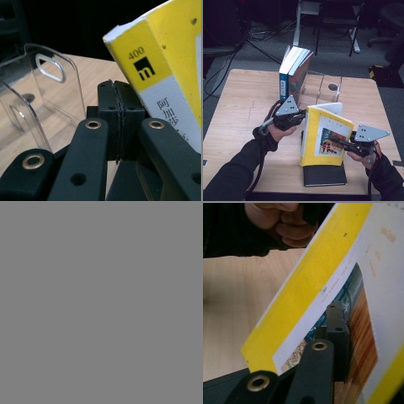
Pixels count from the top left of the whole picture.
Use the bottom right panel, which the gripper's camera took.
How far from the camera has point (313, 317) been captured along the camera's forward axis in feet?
0.43

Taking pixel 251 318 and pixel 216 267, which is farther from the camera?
pixel 216 267

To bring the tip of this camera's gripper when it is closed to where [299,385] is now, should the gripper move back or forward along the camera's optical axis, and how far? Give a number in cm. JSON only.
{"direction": "back", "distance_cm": 5.8}

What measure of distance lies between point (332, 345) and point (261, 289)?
13.41 inches

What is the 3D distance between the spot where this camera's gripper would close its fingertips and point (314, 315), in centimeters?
2.7

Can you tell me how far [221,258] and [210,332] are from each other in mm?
250

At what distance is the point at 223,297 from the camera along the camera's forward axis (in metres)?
0.37

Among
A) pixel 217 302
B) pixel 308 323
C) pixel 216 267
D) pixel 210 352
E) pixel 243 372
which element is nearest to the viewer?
pixel 308 323

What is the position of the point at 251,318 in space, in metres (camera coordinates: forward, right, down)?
(0.328, -0.087, 0.025)

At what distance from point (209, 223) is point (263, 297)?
6.26 inches

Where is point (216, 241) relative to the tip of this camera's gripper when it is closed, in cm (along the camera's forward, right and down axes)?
(15.1, -13.9, -8.9)

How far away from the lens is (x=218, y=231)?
0.823ft

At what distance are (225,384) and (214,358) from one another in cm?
7.9

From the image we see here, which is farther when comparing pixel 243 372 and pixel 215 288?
pixel 215 288

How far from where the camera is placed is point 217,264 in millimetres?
466

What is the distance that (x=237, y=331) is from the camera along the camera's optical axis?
0.30 metres

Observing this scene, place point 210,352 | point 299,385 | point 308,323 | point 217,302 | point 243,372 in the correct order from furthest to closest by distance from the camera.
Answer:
1. point 217,302
2. point 210,352
3. point 243,372
4. point 308,323
5. point 299,385

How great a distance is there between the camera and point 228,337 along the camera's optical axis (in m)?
0.29

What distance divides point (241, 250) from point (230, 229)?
27 mm

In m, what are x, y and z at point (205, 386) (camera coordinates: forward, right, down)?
(0.199, -0.096, 0.083)

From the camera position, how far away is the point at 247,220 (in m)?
0.22

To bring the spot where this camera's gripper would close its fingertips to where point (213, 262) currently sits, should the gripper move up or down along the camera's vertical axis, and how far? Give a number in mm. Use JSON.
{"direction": "up", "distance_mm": 103}

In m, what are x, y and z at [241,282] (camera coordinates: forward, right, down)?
(0.411, -0.129, -0.045)

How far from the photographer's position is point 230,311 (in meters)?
0.34

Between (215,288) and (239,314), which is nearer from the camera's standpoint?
(239,314)

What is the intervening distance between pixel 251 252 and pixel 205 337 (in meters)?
0.15

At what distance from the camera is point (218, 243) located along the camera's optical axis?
26.2 cm
